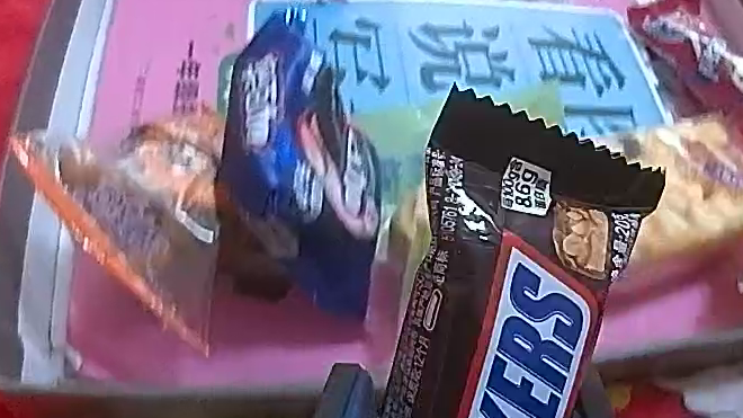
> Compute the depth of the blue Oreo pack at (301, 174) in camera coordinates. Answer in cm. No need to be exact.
Approx. 16 cm.
